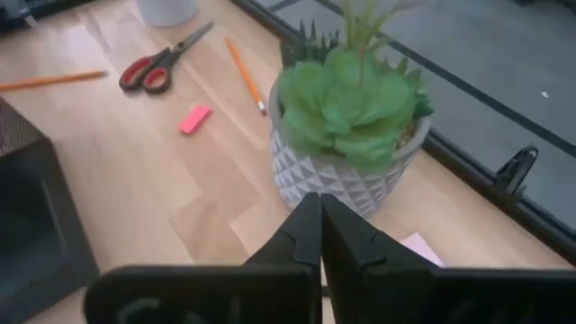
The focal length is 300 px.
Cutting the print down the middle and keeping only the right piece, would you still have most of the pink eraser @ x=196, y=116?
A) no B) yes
A
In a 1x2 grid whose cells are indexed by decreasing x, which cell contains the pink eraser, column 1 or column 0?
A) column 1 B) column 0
A
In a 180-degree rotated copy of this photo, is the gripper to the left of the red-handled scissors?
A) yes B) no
A
